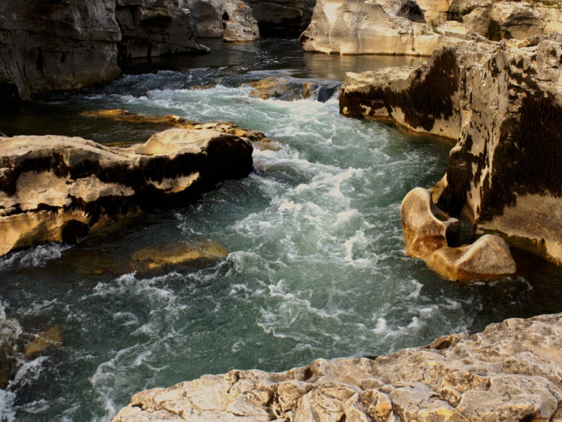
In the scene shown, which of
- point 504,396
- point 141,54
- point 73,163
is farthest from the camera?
point 141,54

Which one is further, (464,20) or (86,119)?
(464,20)

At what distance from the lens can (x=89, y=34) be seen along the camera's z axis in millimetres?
16090

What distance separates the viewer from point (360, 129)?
40.5ft

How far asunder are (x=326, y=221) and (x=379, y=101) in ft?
20.5

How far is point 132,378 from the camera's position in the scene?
15.5ft

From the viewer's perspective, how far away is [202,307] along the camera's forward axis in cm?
574

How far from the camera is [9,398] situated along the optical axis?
14.7 feet

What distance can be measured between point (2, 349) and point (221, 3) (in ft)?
95.1

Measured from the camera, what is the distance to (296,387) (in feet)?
9.98

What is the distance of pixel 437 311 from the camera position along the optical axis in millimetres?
5705

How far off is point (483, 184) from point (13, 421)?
5737 mm

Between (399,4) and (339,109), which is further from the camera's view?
(399,4)

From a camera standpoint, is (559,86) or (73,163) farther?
(73,163)

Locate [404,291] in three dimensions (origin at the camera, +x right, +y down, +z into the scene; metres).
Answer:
(1.31, 0.85, 6.07)

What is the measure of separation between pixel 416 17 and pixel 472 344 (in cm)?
2466

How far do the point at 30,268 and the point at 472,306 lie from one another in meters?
4.80

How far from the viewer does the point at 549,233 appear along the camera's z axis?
6615 millimetres

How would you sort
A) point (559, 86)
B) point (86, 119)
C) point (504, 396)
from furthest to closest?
point (86, 119) → point (559, 86) → point (504, 396)

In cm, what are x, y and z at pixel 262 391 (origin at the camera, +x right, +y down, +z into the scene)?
(-10, 98, 309)

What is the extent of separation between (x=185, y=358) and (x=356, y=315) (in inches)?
68.5

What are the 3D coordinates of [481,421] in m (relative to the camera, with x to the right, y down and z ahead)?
(0.92, 0.96, 2.64)

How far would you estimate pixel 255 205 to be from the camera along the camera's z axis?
8228mm
